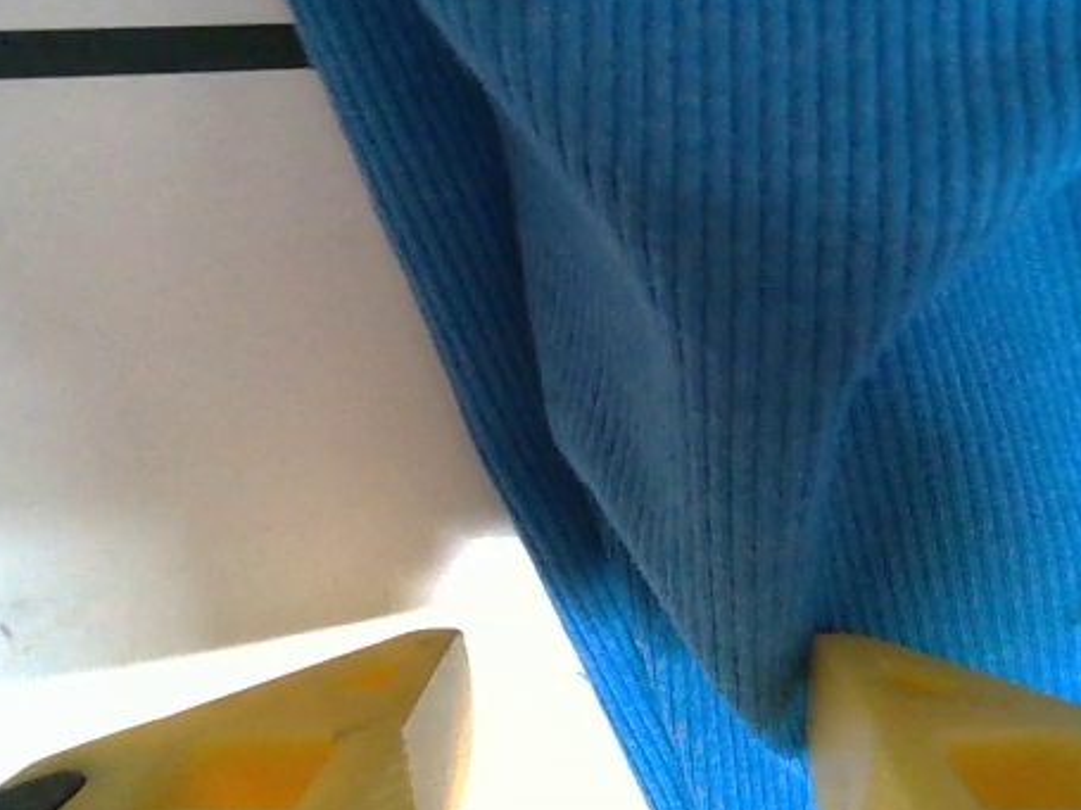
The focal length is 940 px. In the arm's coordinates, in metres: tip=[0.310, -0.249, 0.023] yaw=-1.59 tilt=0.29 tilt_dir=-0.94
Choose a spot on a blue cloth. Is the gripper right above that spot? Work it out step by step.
Blue cloth: pixel (873, 146)
Where the gripper would land: (613, 618)
Offset right in the image ≈ 0.016 m
Offset up in the image ≈ 0.053 m
Image right, in the arm's axes = (cos(yaw), sin(yaw)) = (cos(-1.59), sin(-1.59)) = (-0.019, -1.000)
Image up, in the arm's axes = (-sin(yaw), cos(yaw)) = (1.000, -0.019)
Move = offset right × image right + offset up × image up = 0.016 × (-0.019, -1.000) + 0.053 × (1.000, -0.019) = (0.053, -0.017) m
Goal = tip + move = (0.310, -0.249) + (0.053, -0.017) = (0.363, -0.266) m
Distance to move = √(0.053² + (-0.017)²) = 0.056 m
Lined up (within 0.02 m)? 0.056 ≥ 0.02, so no
